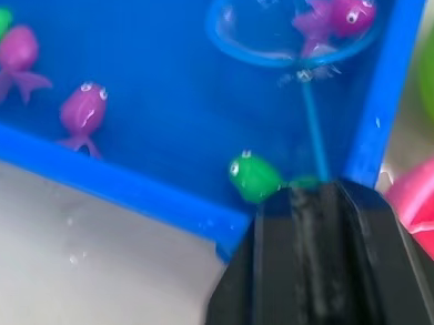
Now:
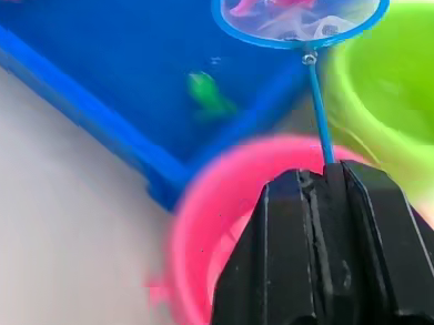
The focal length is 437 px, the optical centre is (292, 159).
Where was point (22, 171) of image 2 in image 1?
[31, 287]
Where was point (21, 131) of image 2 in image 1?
[3, 226]
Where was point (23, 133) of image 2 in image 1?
[8, 228]
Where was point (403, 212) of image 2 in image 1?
on the gripper
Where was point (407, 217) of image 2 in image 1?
on the gripper
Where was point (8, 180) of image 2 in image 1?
[15, 308]
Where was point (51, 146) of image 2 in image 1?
[58, 235]
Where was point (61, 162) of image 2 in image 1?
[83, 254]
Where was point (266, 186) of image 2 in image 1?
on the gripper
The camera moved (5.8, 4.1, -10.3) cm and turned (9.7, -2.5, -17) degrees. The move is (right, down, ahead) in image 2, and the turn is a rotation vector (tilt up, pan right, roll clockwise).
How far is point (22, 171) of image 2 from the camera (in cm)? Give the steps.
In image 1: (31, 287)
Lens distortion: small
Without the rotation = (31, 287) rotated by (-9.7, 2.5, 17) degrees = (7, 283)
Shift in y = 283 - 171 = 112 px
Pixels from centre = 283 - 159 = 124 px
Depth = (focal length * move down - pixels from centre * move ahead) / shift = (437 * 4.1 - 124 * (-10.3)) / 112 = (1791.7 - (-1277.2)) / 112 = 3068.9 / 112 = 27.4 cm
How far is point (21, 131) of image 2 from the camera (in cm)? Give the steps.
In image 1: (3, 226)
Lens distortion: too large to triangulate
Depth: about 28.5 cm
